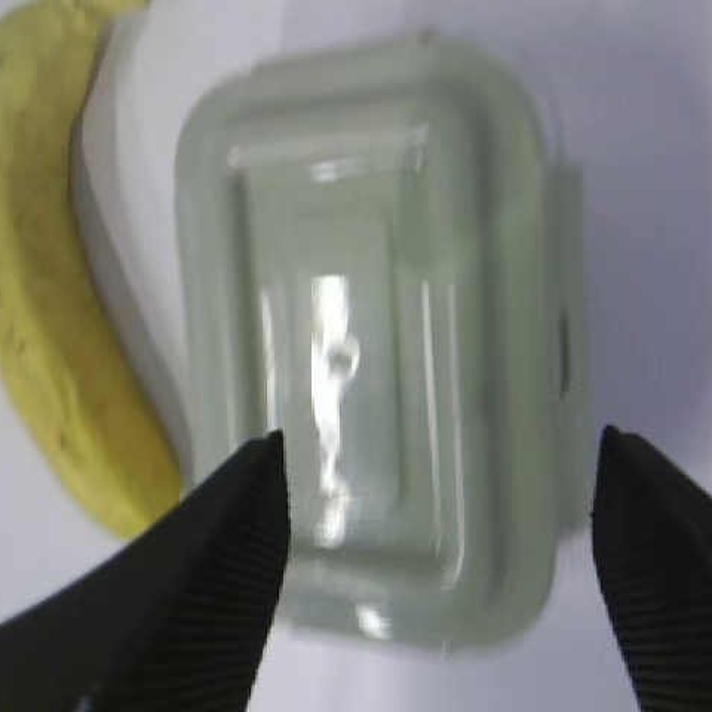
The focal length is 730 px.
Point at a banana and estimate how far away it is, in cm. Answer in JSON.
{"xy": [55, 312], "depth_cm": 25.6}
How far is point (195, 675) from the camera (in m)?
0.08
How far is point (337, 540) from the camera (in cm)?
18.6
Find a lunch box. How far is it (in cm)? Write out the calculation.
Position in the image: (374, 341)
Edge pixels: (371, 43), (398, 643)
Size in pixels = √((398 - 371)² + (643 - 43)²) = 601 px
Actual size ≈ 14.9 cm
Distance = focal length · actual size / size in pixels = 730 · 14.9 / 601 = 18.1 cm
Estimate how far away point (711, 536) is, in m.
0.09
